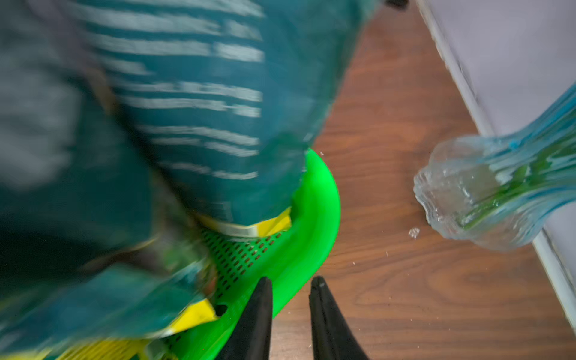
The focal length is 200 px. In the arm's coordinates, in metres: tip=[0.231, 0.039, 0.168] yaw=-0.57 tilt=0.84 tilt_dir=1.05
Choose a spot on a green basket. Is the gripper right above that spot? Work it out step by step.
Green basket: at (301, 258)
Where the gripper would land: (295, 279)
Error right in the picture ≈ 0.005 m
Error up in the picture ≈ 0.014 m
Picture right, in the arm's axes = (cos(yaw), sin(yaw)) = (cos(-0.57), sin(-0.57)) = (0.842, -0.540)
Picture up, in the arm's axes = (-sin(yaw), cos(yaw)) = (0.540, 0.842)
Move = error right × picture right + error up × picture up = 0.005 × (0.842, -0.540) + 0.014 × (0.540, 0.842) = (0.012, 0.009) m
Goal = tip + move = (0.231, 0.039) + (0.012, 0.009) = (0.243, 0.048) m
Distance to move = √(0.012² + 0.009²) = 0.015 m
Lined up (within 0.02 m)? 0.015 < 0.02, so yes
